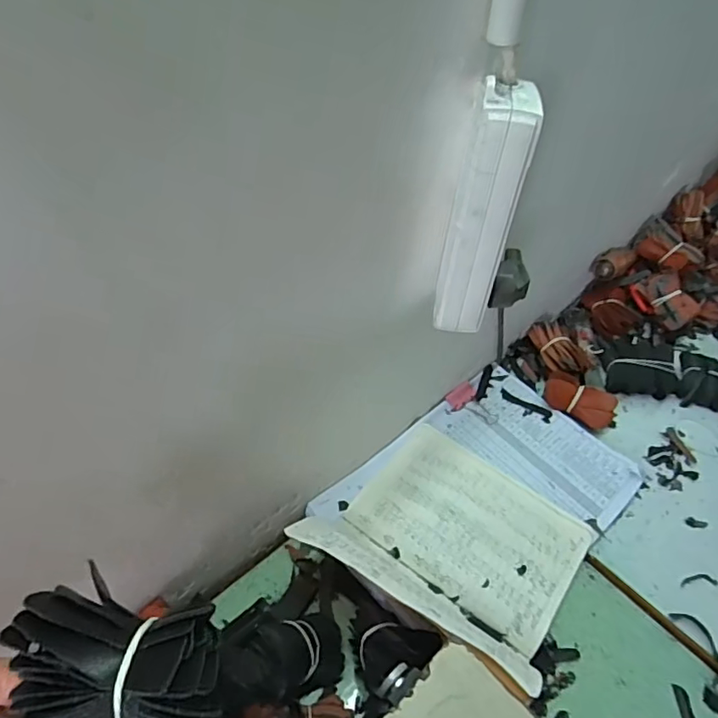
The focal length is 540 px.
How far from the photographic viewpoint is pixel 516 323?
2.269 ft

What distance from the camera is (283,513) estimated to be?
0.516 metres

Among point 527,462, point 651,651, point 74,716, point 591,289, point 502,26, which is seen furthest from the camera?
point 591,289

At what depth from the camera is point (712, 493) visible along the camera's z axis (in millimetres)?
586

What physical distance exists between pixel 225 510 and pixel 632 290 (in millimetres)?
620

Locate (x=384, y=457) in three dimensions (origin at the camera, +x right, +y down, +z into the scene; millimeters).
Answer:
(27, 106, 582)

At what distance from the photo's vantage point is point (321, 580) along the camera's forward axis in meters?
0.514

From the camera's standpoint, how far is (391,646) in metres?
0.412

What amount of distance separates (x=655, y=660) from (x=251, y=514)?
379 mm

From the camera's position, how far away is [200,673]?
0.202 m

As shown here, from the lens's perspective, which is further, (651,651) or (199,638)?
(651,651)

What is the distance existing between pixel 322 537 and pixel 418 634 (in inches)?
4.35

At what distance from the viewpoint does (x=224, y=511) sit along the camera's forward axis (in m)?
0.446

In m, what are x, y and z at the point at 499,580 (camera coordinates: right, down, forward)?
(0.127, 0.201, 0.490)

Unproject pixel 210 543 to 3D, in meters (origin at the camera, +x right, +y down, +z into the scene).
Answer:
(-0.126, 0.157, 0.458)

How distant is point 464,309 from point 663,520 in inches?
13.95

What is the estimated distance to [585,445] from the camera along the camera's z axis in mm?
607

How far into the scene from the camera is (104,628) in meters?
0.209

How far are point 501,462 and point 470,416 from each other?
0.065 m

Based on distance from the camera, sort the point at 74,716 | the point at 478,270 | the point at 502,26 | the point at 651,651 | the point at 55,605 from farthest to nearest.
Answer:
the point at 651,651 → the point at 478,270 → the point at 502,26 → the point at 55,605 → the point at 74,716

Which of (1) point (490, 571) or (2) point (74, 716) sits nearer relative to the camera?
(2) point (74, 716)

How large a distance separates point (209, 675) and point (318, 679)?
11.67 inches

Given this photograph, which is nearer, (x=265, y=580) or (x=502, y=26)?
(x=502, y=26)
